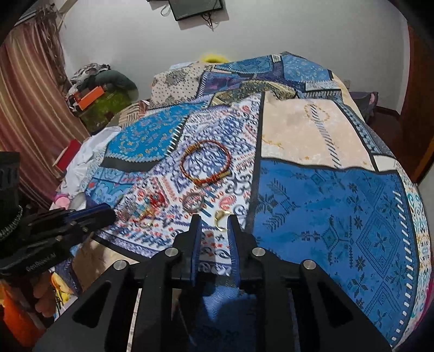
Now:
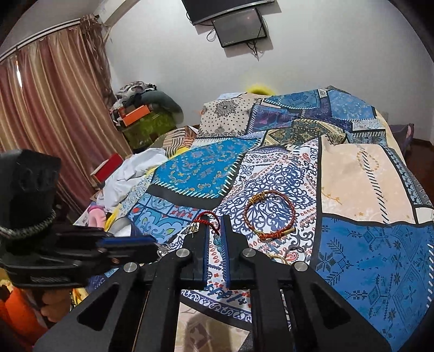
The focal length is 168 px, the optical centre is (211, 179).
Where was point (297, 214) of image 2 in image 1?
[233, 159]
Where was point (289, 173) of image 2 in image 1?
[226, 124]
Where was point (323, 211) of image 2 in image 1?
[262, 155]
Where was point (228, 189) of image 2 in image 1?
[173, 149]
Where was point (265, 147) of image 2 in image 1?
[210, 107]
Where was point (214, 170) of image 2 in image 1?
[160, 134]
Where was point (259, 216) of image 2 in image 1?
[195, 164]
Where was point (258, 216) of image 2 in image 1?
[194, 165]
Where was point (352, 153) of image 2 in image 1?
[299, 105]
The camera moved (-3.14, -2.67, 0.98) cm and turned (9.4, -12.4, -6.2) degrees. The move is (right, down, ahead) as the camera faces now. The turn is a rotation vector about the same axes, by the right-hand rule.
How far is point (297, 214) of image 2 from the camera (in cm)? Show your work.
Match in image 1: (233, 159)
Lens distortion: too large to triangulate
Estimated depth ≈ 16.7 cm
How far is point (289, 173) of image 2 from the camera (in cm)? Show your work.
Match in image 1: (226, 124)
Lens distortion: too large to triangulate
Estimated depth ≈ 21.8 cm
